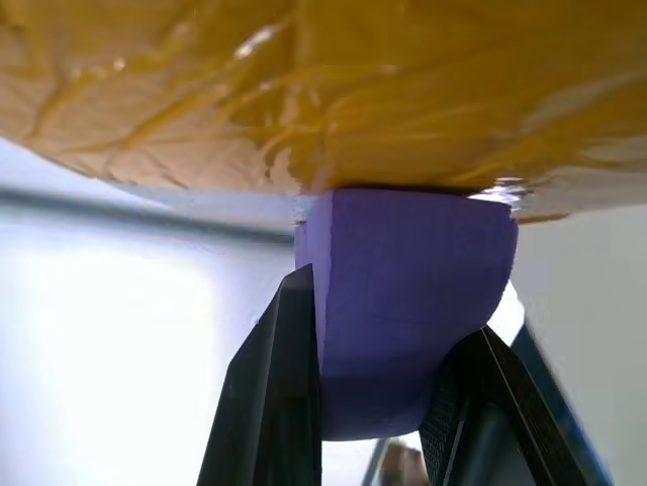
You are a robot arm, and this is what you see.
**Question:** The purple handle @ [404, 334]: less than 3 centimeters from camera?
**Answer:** Nope

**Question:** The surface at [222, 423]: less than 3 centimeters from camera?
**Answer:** Nope

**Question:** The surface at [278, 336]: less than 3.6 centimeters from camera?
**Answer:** Nope

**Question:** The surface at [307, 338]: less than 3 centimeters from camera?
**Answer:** Nope

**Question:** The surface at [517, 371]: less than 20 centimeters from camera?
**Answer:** Yep

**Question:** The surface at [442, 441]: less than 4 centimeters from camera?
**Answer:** Nope

